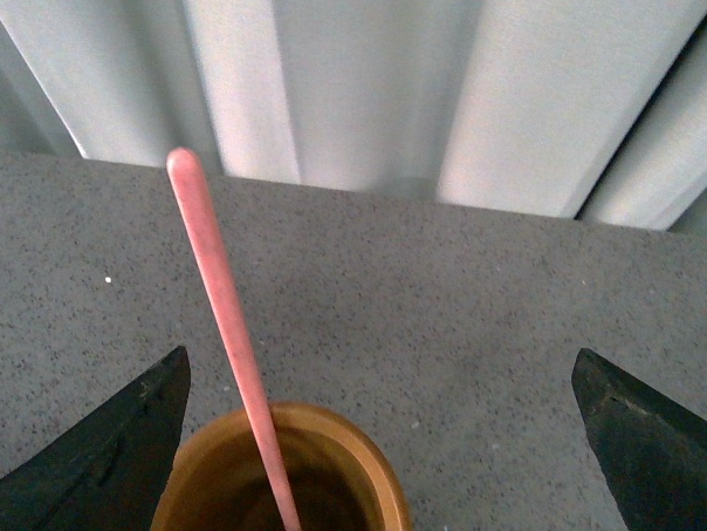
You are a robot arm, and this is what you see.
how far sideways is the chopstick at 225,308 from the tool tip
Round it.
4 centimeters left.
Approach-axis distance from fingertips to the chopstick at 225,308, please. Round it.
3 centimeters.
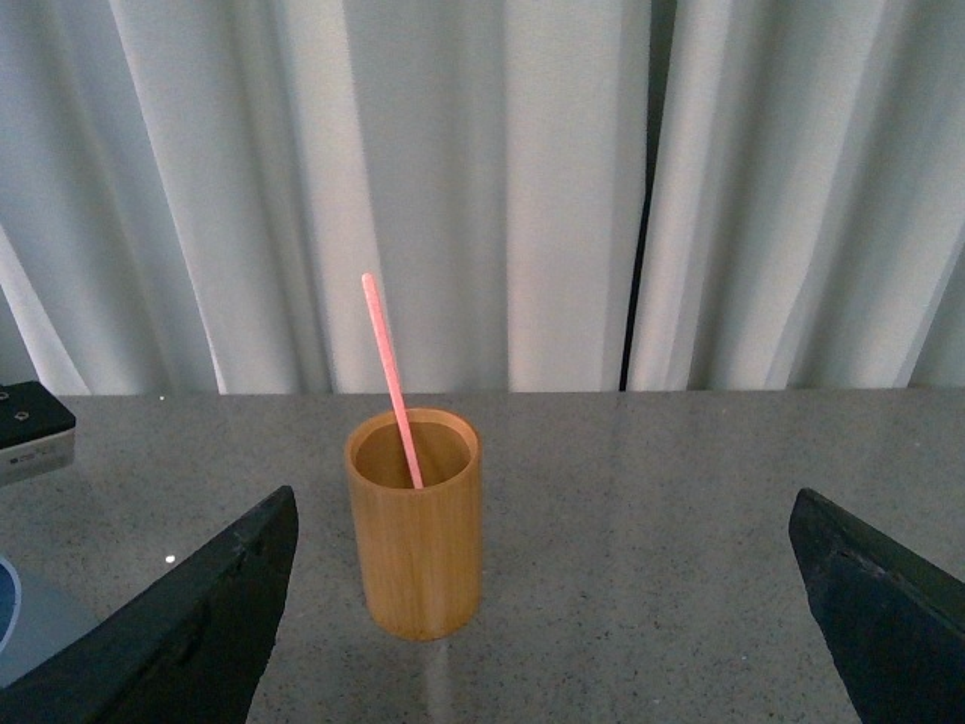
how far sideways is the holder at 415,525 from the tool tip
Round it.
5 centimeters left.
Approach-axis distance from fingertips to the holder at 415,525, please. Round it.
17 centimeters.
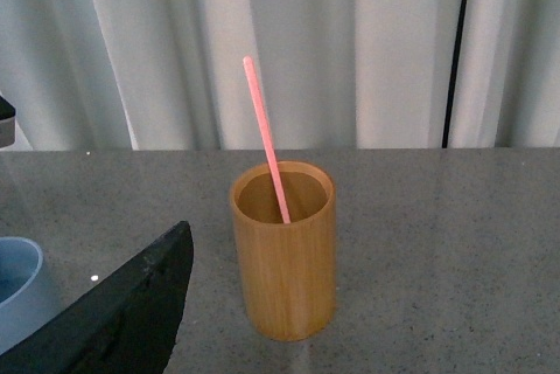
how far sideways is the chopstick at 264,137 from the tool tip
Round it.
7 centimeters left.
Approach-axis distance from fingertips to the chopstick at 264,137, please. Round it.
25 centimeters.
